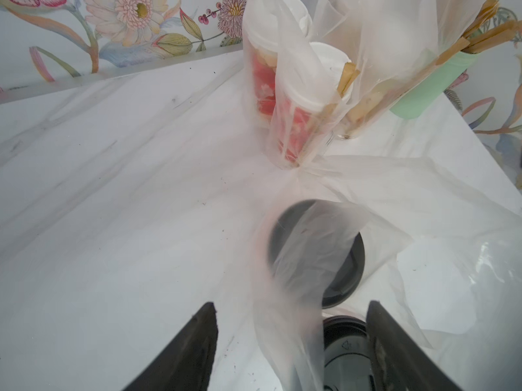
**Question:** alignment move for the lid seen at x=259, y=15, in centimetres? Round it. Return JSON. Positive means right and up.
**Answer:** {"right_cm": -4, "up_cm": 14}

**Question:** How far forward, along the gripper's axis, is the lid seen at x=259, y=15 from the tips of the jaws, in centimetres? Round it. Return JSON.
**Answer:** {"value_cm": 26}

